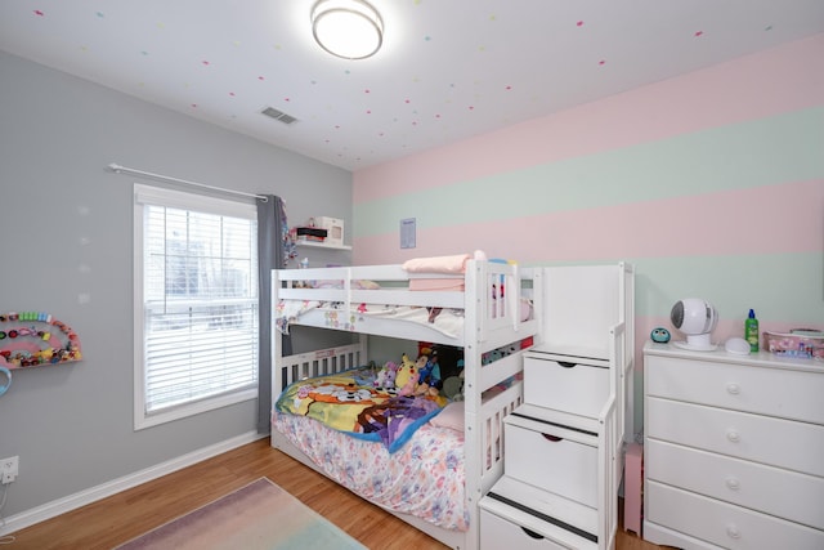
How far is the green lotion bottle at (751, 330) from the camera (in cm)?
174.3
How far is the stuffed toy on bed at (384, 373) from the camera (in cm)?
278.3
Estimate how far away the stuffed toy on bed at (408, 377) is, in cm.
262.5
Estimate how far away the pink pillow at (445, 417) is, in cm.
202.0
